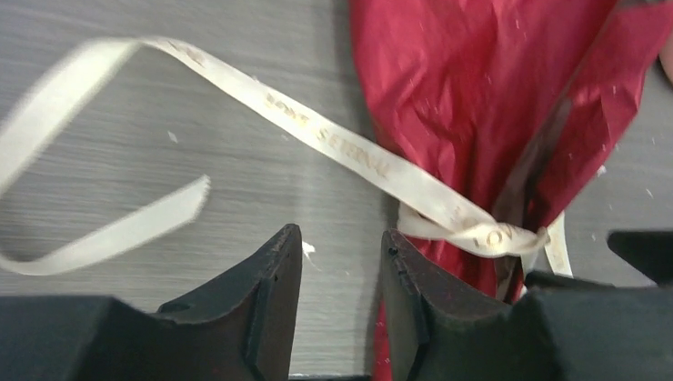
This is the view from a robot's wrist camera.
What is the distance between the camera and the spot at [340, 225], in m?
0.298
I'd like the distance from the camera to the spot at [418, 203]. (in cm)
25.7
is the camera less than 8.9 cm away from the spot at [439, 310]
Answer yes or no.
Yes.
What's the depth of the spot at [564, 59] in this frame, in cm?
28.0
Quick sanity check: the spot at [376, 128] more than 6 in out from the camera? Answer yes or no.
Yes.
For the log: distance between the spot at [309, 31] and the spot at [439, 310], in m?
0.256
